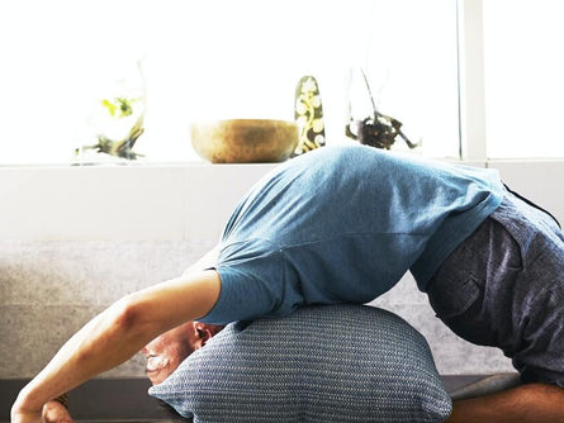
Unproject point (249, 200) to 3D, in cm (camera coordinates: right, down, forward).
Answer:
(-7, -2, 234)

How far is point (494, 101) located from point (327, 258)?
1.58 metres

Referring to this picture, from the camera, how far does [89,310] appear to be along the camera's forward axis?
3155mm

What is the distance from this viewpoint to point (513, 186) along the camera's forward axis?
3.29 metres

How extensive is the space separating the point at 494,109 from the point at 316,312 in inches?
60.9

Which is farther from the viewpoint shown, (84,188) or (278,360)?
(84,188)

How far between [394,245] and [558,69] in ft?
5.34

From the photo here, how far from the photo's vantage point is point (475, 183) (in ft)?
7.98

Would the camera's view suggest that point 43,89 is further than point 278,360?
Yes

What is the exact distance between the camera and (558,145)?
3662 millimetres

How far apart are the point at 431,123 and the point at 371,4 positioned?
43 centimetres

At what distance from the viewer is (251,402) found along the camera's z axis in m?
2.28

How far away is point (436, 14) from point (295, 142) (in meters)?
0.67

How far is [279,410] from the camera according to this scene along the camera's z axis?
2292 millimetres

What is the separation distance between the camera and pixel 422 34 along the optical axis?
3655 mm

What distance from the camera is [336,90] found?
3.62 metres

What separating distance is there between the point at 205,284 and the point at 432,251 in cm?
54

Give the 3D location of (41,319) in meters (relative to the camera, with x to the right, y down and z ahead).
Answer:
(-0.67, 0.30, 3.15)

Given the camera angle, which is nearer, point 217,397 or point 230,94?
point 217,397

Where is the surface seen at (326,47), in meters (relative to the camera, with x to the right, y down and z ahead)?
(0.14, -0.53, 3.67)

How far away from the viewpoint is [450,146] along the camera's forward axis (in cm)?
360
